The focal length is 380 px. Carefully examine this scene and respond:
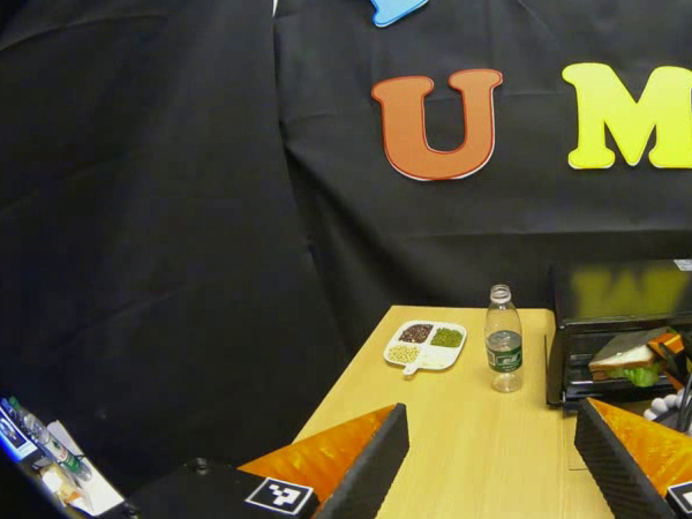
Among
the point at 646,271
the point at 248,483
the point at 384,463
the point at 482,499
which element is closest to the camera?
the point at 248,483

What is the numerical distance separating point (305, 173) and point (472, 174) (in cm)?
43.0

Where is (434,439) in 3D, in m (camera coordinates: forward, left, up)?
(0.486, -0.107, -0.309)

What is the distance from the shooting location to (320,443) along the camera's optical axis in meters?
0.119

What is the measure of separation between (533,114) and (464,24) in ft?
1.027

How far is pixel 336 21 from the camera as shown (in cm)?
78.9

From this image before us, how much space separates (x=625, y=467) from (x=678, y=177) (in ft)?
2.913

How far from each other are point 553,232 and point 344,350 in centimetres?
70.4

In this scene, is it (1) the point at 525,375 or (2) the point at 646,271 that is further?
(1) the point at 525,375

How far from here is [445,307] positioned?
931mm

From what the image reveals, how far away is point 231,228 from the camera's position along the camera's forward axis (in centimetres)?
83.2

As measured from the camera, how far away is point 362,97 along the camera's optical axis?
84.0 centimetres

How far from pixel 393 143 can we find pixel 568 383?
0.698m

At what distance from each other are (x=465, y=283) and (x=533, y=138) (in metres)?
0.437

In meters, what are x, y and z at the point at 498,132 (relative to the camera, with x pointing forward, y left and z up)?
(0.739, -0.327, 0.335)

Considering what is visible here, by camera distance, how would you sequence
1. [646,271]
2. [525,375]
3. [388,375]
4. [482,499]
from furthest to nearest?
[388,375]
[525,375]
[646,271]
[482,499]

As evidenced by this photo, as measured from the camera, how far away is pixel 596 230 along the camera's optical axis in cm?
69.4

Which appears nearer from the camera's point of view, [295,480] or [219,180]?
[295,480]

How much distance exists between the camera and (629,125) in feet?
1.957

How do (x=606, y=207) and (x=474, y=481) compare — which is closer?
(x=474, y=481)

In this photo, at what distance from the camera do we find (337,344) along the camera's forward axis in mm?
1069

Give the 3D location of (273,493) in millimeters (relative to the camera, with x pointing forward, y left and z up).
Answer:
(80, 27, -68)

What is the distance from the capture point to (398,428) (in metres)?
0.137
